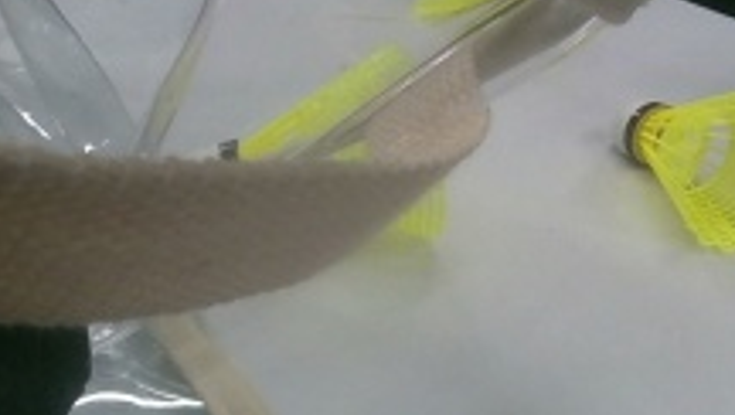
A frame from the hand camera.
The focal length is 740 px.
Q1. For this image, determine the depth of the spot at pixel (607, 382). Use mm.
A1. around 211 millimeters

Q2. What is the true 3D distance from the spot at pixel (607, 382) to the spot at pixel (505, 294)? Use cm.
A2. around 4.1 centimeters

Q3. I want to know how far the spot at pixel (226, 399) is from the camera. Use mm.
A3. around 169 millimeters

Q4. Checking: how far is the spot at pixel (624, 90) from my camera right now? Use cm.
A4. around 39.8 centimeters

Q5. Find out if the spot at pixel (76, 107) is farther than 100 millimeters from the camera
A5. yes

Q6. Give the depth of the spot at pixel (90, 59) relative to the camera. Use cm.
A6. around 33.4 centimeters

